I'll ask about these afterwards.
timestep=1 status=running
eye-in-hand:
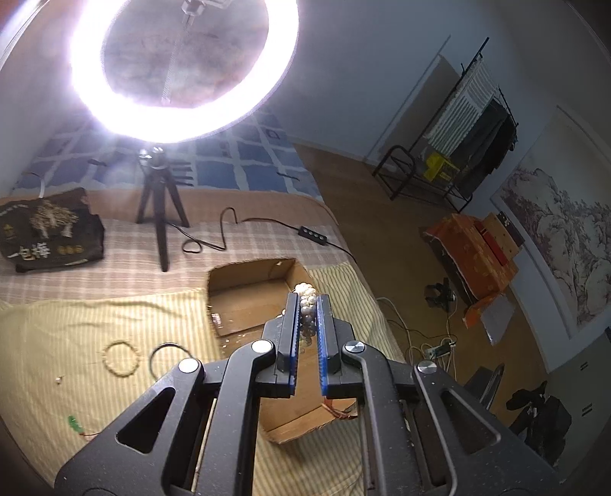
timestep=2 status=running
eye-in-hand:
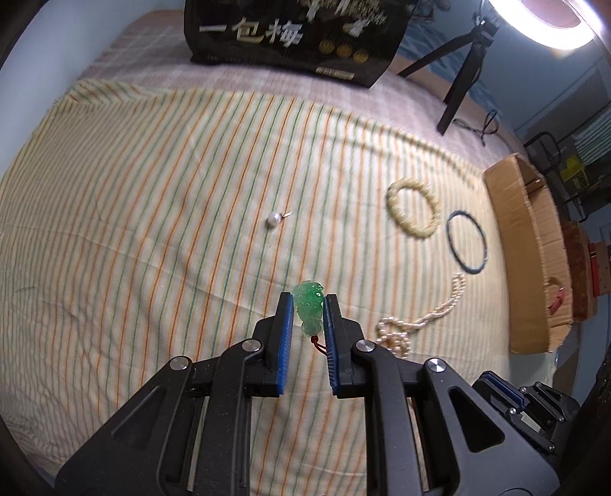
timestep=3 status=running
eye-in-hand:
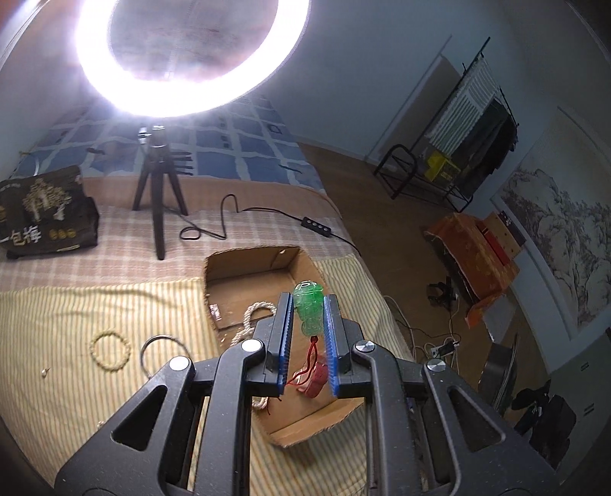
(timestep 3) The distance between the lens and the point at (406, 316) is 0.97 m.
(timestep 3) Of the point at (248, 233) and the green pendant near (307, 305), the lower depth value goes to the green pendant near (307, 305).
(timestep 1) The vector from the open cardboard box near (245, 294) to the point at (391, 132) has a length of 2.10 m.
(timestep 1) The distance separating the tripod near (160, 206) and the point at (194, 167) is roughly 0.31 m.
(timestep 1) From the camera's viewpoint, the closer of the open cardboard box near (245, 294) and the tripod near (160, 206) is the tripod.
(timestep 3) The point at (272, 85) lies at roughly 1.29 m from the camera.
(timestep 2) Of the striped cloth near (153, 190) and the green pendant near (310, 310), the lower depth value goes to the green pendant.
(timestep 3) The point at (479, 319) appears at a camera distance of 1.20 m.
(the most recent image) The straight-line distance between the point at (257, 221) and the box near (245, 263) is 0.14 m.
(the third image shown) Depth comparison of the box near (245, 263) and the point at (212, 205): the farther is the point at (212, 205).
